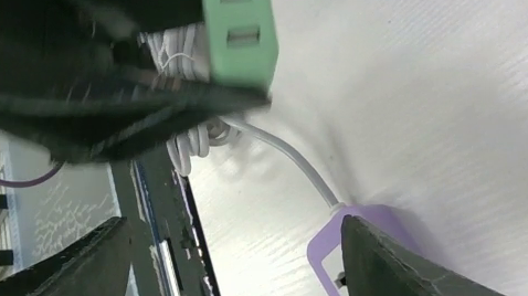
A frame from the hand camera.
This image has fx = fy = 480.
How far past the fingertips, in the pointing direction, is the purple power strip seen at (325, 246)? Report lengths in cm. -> ~6.0cm
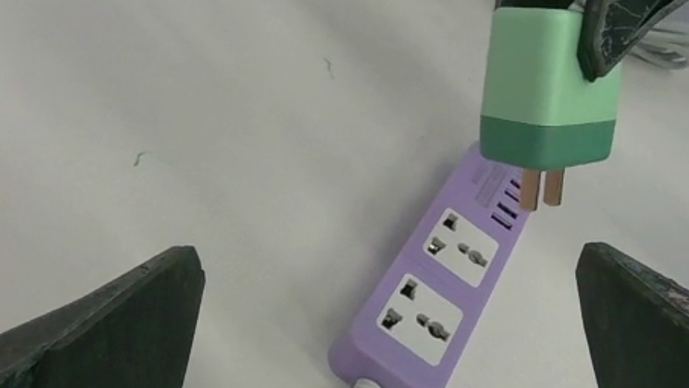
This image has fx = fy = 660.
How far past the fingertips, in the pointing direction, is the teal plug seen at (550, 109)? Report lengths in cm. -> ~4.8cm
